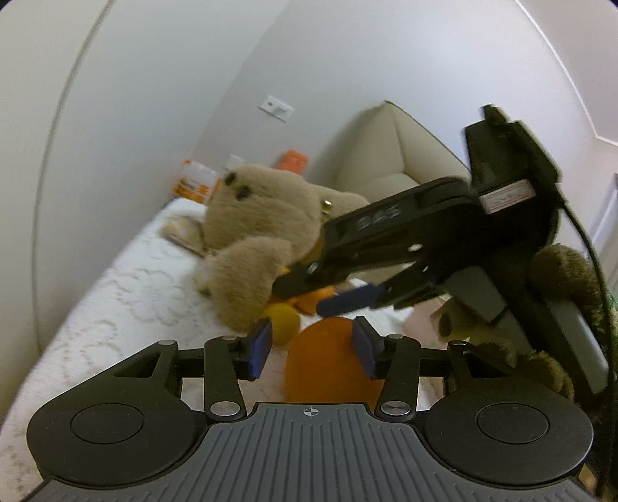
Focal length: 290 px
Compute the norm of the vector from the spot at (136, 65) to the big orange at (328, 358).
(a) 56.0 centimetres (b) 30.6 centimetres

a

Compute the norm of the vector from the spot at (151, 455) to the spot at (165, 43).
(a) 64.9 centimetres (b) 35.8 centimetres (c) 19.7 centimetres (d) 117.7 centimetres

a

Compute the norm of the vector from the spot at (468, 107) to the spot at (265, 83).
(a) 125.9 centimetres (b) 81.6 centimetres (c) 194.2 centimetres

a

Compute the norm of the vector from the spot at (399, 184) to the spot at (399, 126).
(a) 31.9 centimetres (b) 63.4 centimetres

a

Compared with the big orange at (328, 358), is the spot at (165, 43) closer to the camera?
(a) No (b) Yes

a

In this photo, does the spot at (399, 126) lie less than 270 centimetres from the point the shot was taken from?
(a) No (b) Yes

b

